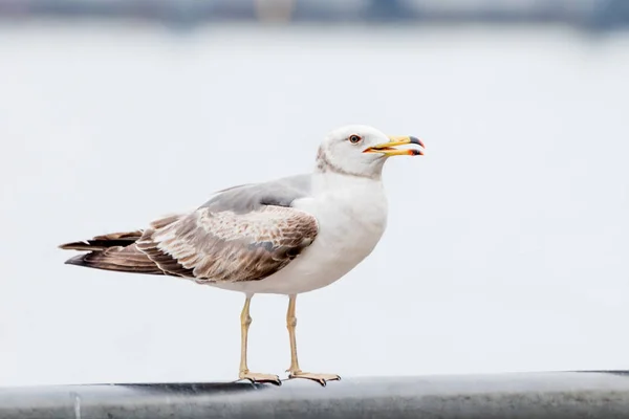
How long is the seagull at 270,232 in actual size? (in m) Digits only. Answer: 0.50
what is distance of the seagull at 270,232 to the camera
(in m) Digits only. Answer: 2.37
